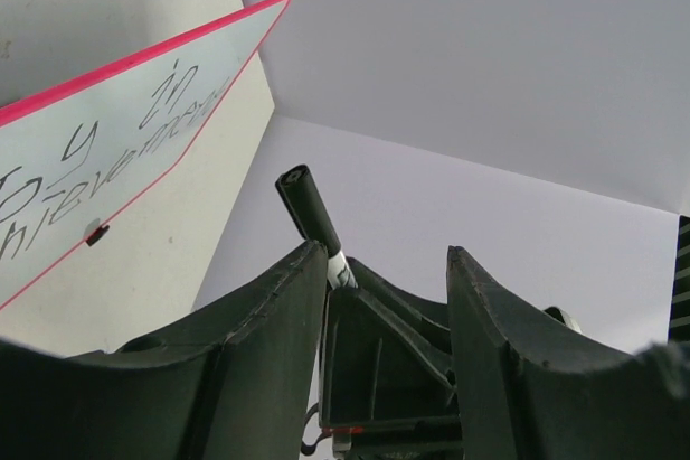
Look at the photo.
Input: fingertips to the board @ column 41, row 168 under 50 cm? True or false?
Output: true
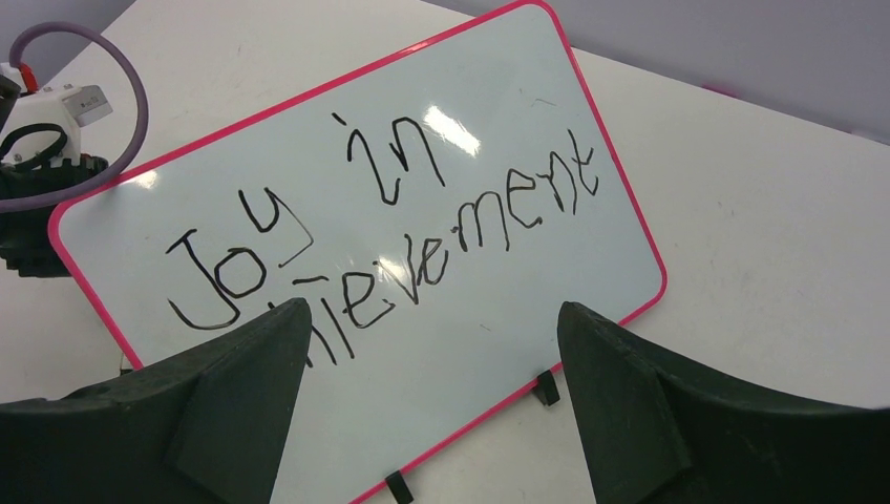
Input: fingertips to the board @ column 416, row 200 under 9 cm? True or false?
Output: false
